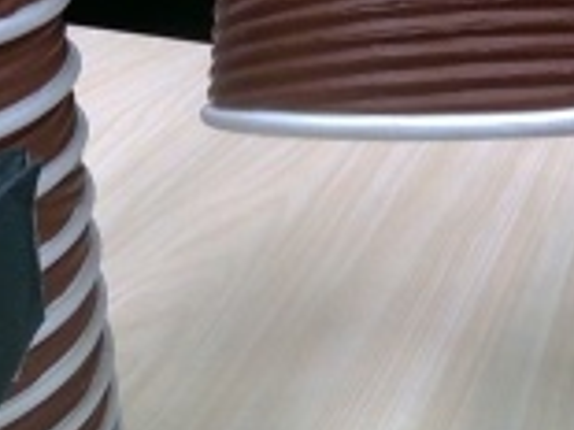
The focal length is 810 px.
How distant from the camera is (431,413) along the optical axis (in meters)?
0.257

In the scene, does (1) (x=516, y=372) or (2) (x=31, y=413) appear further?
(1) (x=516, y=372)

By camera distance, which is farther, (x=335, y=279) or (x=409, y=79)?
(x=335, y=279)

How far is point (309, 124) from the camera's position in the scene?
12.7 centimetres

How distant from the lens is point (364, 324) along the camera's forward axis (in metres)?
0.296

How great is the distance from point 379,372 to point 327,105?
16.6 centimetres

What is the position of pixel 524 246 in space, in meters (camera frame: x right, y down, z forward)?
(0.099, 0.013, 0.340)

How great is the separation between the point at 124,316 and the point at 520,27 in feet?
0.703

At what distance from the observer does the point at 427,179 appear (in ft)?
1.292

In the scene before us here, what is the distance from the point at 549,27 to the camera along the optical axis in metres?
0.121

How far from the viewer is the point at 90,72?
21.10 inches

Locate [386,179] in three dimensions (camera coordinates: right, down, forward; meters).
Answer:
(0.049, -0.018, 0.394)

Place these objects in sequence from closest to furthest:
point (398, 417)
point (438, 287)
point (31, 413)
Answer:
point (31, 413)
point (398, 417)
point (438, 287)

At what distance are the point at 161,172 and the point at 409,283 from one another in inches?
5.87

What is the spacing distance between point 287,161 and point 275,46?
0.934ft

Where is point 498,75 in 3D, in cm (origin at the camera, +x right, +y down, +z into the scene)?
(3.2, -2.1, 12.0)

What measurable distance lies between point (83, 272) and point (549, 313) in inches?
7.59

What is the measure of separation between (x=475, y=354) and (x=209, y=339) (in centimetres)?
9.2

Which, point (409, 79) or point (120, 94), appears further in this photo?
point (120, 94)

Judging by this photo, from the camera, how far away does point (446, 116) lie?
0.120 m

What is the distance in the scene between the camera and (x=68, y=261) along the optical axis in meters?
0.163

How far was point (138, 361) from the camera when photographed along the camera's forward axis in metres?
0.280

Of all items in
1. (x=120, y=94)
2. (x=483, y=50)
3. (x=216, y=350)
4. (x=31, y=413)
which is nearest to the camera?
(x=483, y=50)
